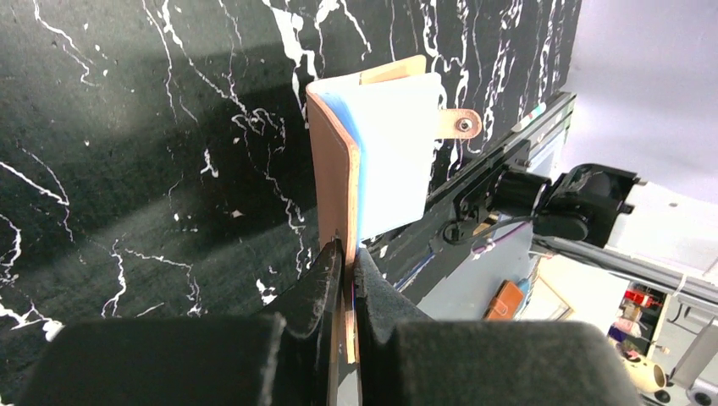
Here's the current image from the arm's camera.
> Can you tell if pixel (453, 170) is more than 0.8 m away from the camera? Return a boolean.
False
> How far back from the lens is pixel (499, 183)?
The depth is 46.6 cm.
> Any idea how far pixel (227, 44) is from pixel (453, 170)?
Around 28.1 cm.
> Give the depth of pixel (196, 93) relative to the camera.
It's 17.3 cm away.
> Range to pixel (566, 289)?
Somewhere near 247.2 cm.
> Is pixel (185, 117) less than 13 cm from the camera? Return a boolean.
False
